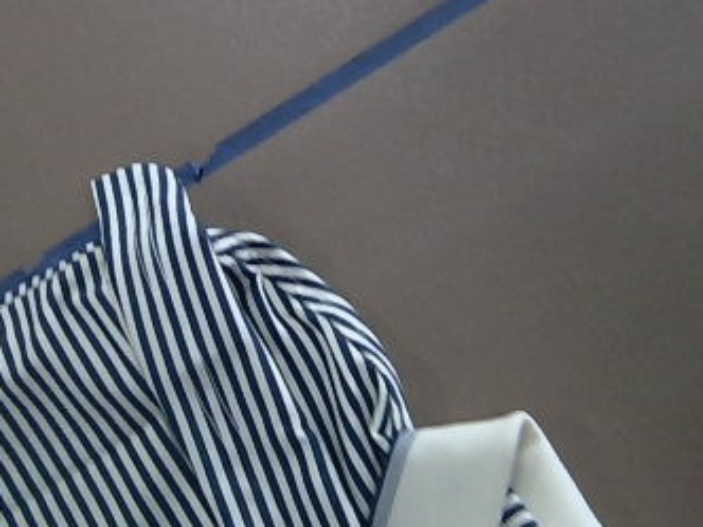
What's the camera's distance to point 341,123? about 37.6 centimeters
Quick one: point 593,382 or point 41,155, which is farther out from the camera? point 41,155
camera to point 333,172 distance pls about 37.0 centimeters
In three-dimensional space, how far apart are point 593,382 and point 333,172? about 11.8 centimeters
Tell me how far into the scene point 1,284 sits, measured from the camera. about 37.2 centimeters
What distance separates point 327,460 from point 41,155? about 17.2 centimeters
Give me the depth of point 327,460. about 32.7 centimeters
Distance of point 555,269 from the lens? about 34.9 centimeters
